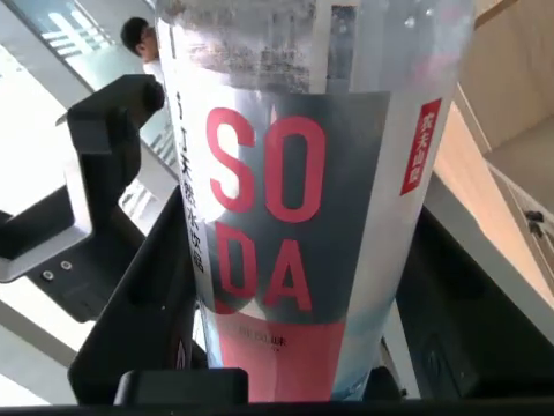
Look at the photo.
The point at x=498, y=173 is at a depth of seven hundred eighty millimetres.
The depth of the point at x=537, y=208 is six hundred sixty-seven millimetres.
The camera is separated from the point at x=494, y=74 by seven hundred fifty-two millimetres.
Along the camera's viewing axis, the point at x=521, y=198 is seven hundred seven millimetres out.
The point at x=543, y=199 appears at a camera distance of six hundred seventy millimetres.
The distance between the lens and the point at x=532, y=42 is seven hundred twenty-one millimetres.
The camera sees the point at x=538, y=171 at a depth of seven hundred twenty-one millimetres.
